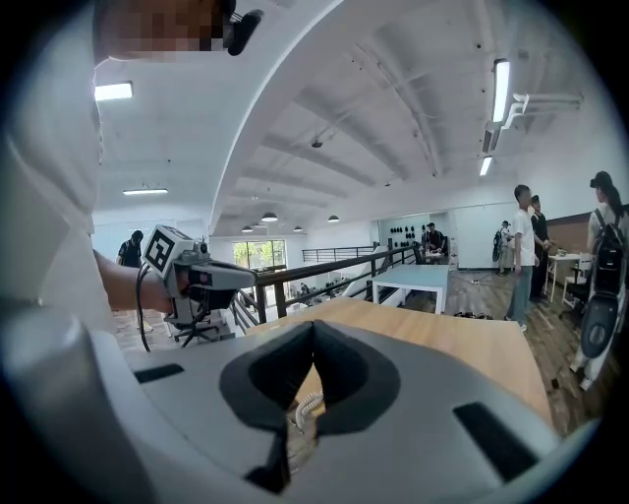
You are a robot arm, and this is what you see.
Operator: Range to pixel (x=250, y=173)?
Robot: 4.04 meters.
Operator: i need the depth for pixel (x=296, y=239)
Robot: 7.52 meters.
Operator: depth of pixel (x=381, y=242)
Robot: 6.61 meters.
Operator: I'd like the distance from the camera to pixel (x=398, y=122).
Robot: 2.26 meters.
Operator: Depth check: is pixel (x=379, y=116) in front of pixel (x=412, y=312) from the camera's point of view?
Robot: Nope.
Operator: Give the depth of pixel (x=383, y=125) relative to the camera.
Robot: 2.45 meters.
